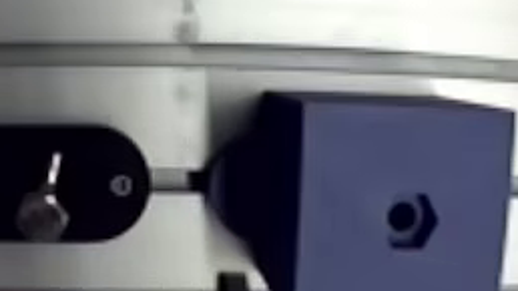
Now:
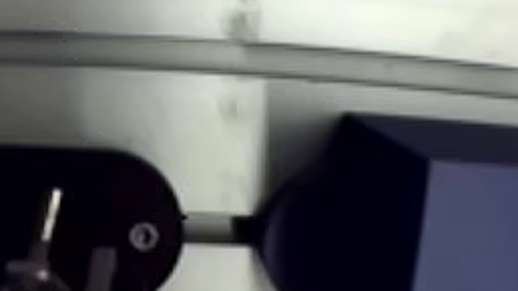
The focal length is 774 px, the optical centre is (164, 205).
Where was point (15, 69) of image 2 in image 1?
[22, 69]
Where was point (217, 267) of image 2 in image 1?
[179, 210]
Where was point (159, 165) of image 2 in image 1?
[131, 135]
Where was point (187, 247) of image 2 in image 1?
[154, 194]
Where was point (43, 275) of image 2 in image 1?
[50, 200]
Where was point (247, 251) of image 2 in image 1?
[199, 196]
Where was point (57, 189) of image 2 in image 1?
[57, 152]
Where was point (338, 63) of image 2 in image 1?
[259, 55]
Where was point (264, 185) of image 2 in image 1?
[208, 146]
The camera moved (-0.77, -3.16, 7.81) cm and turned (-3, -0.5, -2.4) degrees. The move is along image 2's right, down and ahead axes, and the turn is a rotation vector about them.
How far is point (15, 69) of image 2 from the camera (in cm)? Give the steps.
Same point in image 1: (22, 69)
Lens distortion: small
Corrected for the turn = (22, 69) rotated by (3, 0.5, 2.4) degrees = (34, 21)
Shift in y = 21 - 69 = -48 px
Pixels from centre = 21 - 205 = -184 px
Depth = (focal length × move down - pixels from centre × move ahead) / shift = (774 × (-3.16) - (-184) × 7.81) / (-48) = (-2445.84 - (-1437.04)) / (-48) = -1008.8 / (-48) = 21.0 cm
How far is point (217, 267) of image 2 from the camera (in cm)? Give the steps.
Same point in image 1: (179, 210)
Lens distortion: small
Corrected for the turn = (179, 210) rotated by (3, 0.5, 2.4) degrees = (186, 170)
Shift in y = 170 - 267 = -97 px
Pixels from centre = 170 - 205 = -35 px
Depth = (focal length × move down - pixels from centre × move ahead) / shift = (774 × (-3.16) - (-35) × 7.81) / (-97) = (-2445.84 - (-273.35)) / (-97) = -2172.49 / (-97) = 22.4 cm
